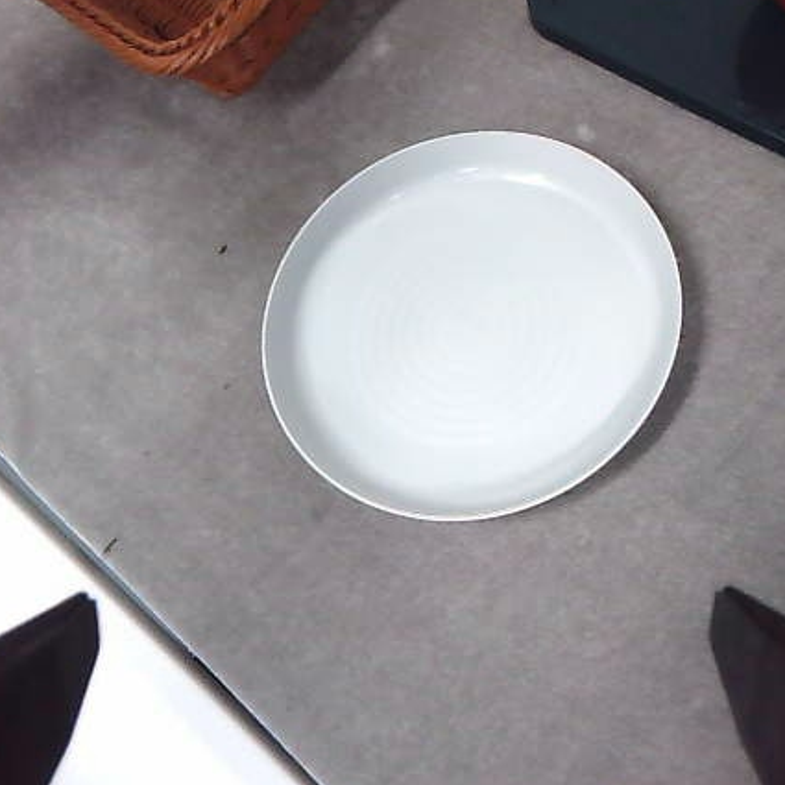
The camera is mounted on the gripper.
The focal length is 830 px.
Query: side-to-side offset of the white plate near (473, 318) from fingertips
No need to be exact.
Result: 3 cm to the right.
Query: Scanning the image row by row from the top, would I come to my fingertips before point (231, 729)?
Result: Yes.
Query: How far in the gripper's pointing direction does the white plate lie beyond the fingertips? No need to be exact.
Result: Approximately 26 cm.
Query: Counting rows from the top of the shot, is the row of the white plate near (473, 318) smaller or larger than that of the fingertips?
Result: Smaller.
